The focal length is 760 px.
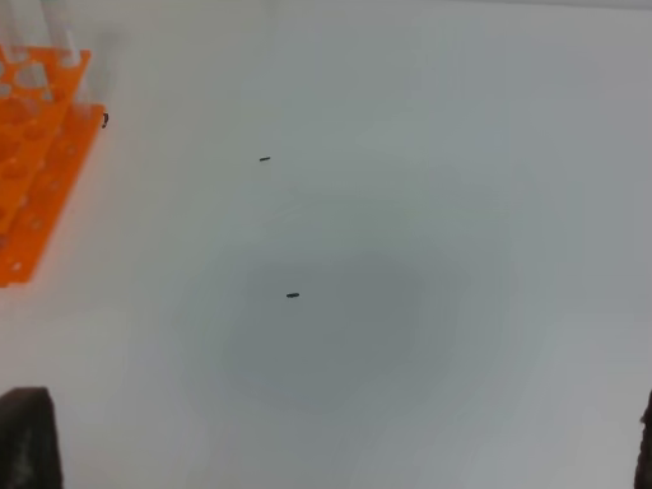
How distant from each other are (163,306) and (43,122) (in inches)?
5.68

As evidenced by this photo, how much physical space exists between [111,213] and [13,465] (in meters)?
0.420

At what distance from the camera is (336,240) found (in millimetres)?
491

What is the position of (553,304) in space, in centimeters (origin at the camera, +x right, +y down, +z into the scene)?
(13.5, 3.6, 45.9)

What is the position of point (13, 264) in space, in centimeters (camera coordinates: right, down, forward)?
(-18.8, 1.2, 46.3)

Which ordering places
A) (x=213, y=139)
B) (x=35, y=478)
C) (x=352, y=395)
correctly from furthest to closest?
(x=213, y=139) → (x=352, y=395) → (x=35, y=478)

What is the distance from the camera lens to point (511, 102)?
584 mm

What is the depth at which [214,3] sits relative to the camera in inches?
26.49

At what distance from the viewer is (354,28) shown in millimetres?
648

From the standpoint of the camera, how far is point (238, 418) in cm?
40.8

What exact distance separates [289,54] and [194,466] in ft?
1.171

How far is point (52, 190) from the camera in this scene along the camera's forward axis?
496mm

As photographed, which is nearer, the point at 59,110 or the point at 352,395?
the point at 352,395

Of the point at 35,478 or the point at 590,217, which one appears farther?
the point at 590,217

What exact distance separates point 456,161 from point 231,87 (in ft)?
0.608

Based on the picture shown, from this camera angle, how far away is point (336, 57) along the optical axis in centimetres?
62.1

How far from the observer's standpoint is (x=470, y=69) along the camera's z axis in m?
0.611

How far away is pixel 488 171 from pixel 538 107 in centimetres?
8.3

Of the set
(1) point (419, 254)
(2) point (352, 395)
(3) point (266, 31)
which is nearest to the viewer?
(2) point (352, 395)

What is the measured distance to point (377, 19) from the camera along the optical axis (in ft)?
2.156

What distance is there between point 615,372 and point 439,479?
0.120 m

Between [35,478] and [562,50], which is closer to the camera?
[35,478]

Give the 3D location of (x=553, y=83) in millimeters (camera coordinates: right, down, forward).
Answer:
(176, -125, 600)
